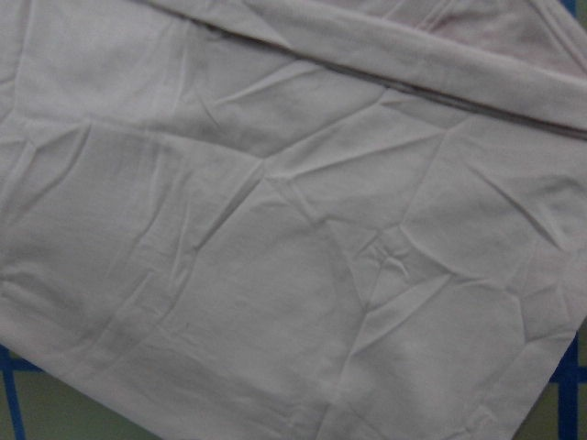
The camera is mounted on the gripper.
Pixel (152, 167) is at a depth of 275mm.
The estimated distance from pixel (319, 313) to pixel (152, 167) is 142mm.
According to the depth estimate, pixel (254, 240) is 267mm from the camera.
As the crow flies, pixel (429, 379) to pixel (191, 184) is 189mm.
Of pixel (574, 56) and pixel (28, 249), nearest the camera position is pixel (574, 56).
